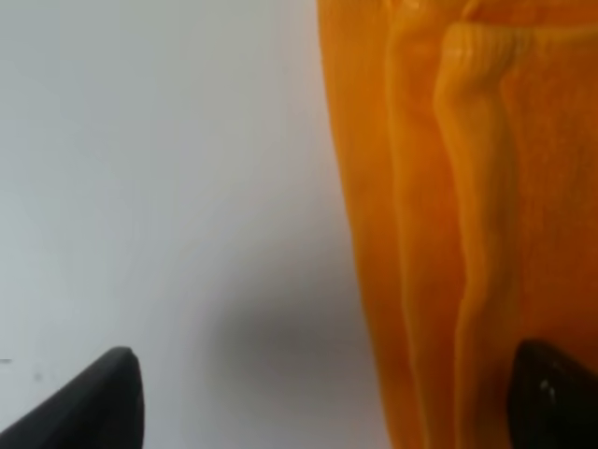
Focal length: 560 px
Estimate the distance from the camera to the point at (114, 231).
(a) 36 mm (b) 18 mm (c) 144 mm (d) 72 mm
c
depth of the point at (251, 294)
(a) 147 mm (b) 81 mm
a
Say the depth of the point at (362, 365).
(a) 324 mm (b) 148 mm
b
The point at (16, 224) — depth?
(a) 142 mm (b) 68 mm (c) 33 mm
a
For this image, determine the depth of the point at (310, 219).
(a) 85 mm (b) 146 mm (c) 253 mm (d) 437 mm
b
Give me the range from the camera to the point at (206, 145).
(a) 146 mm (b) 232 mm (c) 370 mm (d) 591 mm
a
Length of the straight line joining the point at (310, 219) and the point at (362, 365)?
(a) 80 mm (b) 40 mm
b
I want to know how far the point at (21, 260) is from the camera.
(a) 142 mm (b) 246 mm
a
